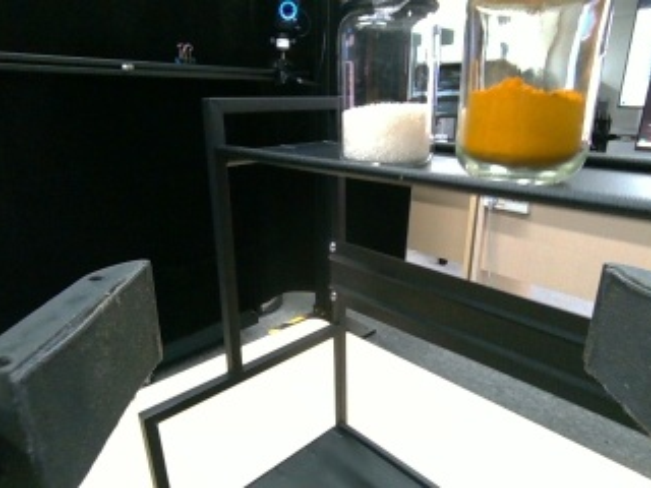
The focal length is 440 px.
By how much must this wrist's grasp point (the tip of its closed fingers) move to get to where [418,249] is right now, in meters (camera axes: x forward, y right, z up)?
(1.843, 0.400, -0.016)

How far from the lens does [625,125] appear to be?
3.924 meters

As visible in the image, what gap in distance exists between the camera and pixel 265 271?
1.683 meters

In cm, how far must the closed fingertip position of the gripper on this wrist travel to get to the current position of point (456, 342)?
23.9

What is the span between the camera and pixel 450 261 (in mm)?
1849

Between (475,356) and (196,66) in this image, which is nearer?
(475,356)

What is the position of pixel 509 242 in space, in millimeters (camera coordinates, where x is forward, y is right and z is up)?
(1655, 693, 4)

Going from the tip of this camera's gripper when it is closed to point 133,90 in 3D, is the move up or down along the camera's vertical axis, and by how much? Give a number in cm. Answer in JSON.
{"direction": "up", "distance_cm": 44.0}

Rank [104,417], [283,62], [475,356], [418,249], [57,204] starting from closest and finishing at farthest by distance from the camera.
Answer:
[104,417]
[475,356]
[57,204]
[283,62]
[418,249]

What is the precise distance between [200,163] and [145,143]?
185 mm

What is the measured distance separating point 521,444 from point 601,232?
120.8 centimetres

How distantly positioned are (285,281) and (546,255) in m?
0.967

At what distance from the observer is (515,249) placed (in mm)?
1643

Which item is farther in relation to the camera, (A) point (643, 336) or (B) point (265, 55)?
(B) point (265, 55)

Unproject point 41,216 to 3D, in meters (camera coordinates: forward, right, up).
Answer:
(1.146, -0.736, 0.071)

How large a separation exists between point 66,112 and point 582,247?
160.9 centimetres

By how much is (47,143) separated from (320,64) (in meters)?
0.861

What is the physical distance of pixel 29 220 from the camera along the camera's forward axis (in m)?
1.129

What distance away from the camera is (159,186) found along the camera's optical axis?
1.347m

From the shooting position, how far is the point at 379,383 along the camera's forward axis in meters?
0.568

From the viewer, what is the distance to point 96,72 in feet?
3.792

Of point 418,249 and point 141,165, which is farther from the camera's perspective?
point 418,249

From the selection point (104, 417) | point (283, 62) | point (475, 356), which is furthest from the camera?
point (283, 62)

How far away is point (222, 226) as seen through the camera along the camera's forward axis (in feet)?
1.118

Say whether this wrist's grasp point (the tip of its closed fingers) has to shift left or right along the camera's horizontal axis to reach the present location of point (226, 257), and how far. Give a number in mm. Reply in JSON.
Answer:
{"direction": "left", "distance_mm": 87}

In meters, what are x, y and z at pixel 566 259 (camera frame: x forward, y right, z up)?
(1.518, 0.835, -0.053)

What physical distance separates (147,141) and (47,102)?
26.4 centimetres
